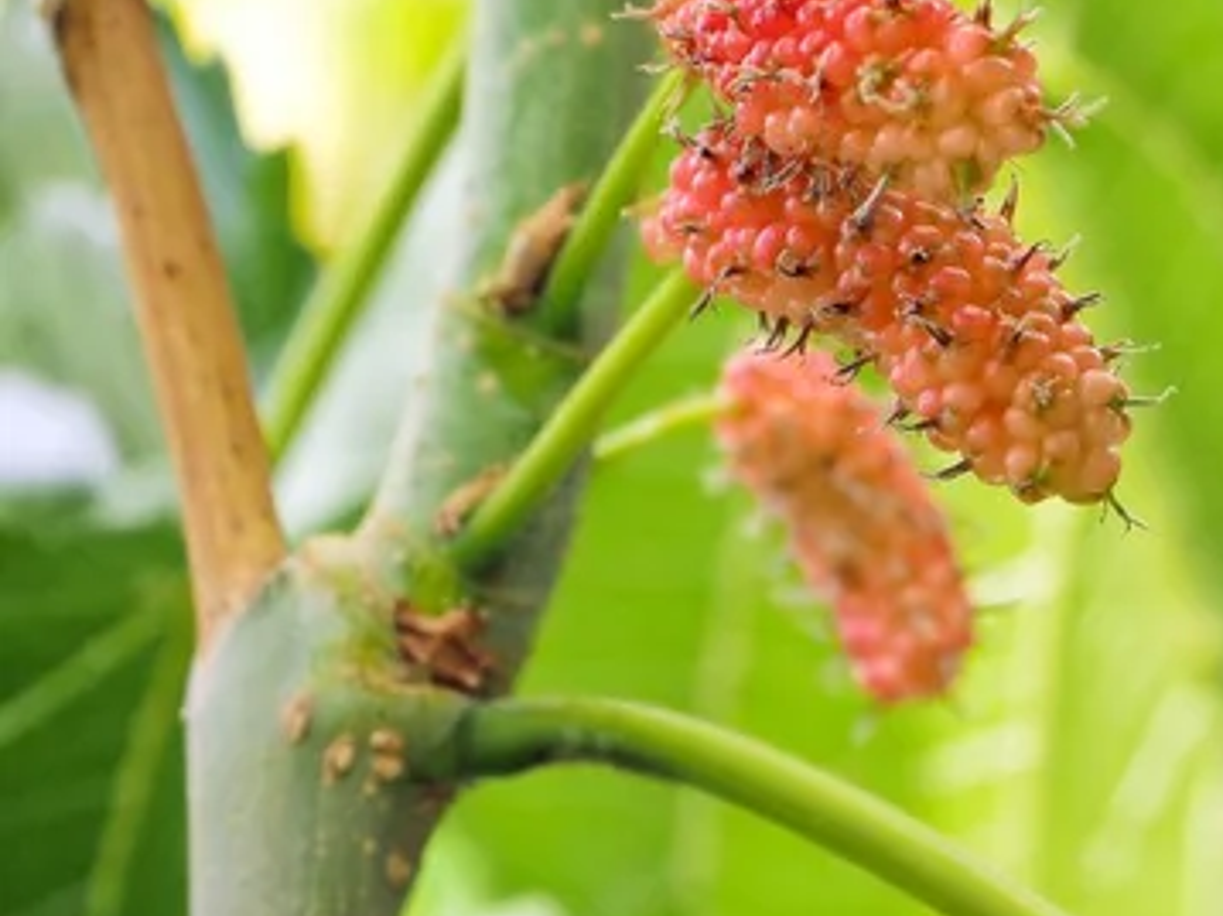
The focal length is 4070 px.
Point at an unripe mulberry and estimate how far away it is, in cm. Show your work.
Position in the image: (910, 309)
Endpoints: (678, 162), (1122, 442)
Apparent span = sqrt((1122 - 678)^2 + (442 - 162)^2) = 525 px
True span ≈ 2.2 cm
Distance = focal length * true span / apparent span = 4070 * 2.2 / 525 = 17.1 cm
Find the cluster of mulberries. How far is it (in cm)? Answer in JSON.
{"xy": [883, 193], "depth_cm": 17.0}
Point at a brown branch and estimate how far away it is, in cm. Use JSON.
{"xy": [172, 288], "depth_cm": 19.4}
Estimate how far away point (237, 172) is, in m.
0.28
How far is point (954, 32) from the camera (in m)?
0.17
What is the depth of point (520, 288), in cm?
19.7
